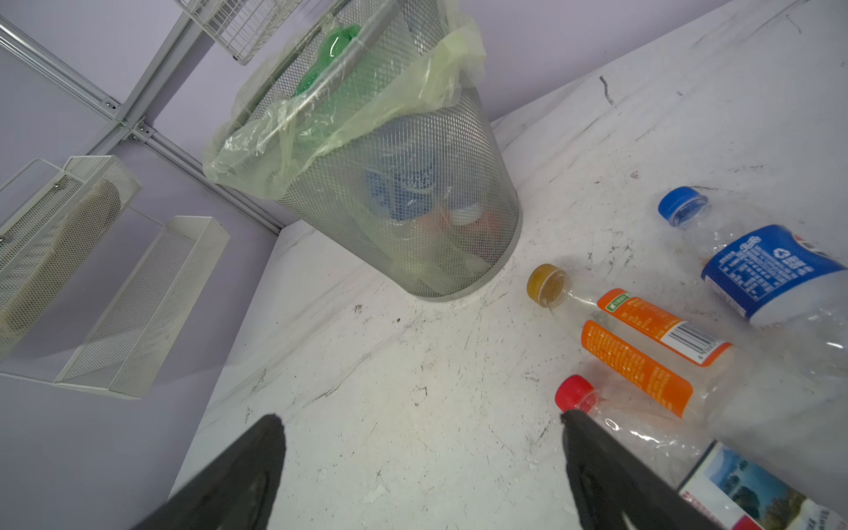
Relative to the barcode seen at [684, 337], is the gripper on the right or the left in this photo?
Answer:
Left
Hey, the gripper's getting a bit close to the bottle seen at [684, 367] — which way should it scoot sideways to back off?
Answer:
Left
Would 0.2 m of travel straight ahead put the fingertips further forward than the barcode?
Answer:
Yes
